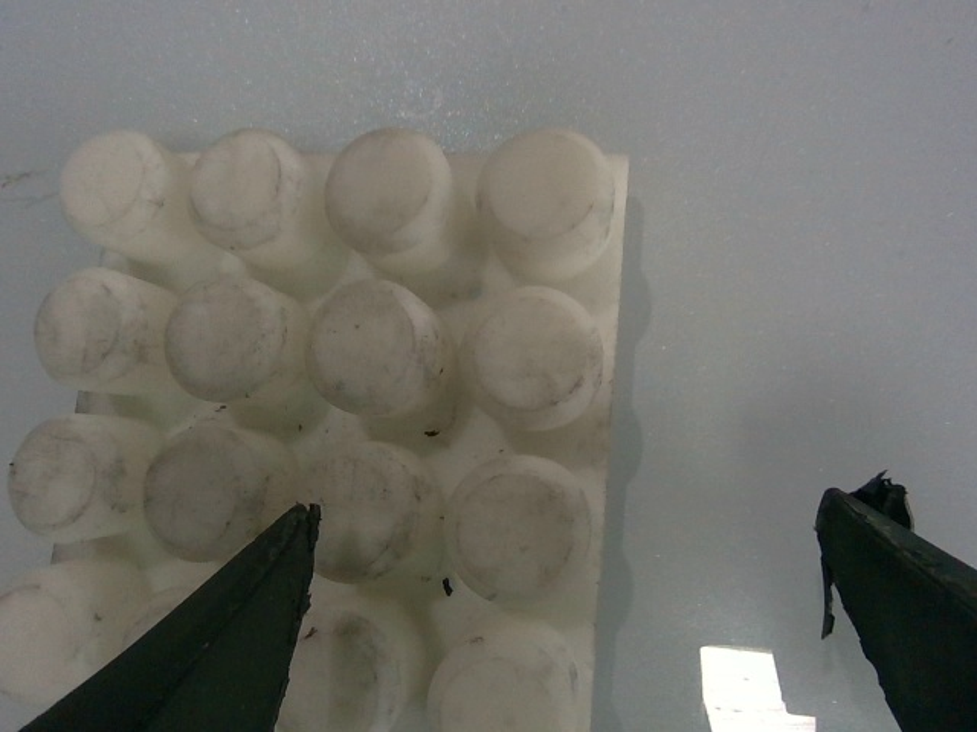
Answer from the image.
**To center the gripper on the block at pixel 368,331, go left or right? Tell me briefly.**
My answer: left.

**Tell me how far into the scene the block at pixel 368,331 sits, measured from the camera. Tell me briefly.**
12.1 cm or so.

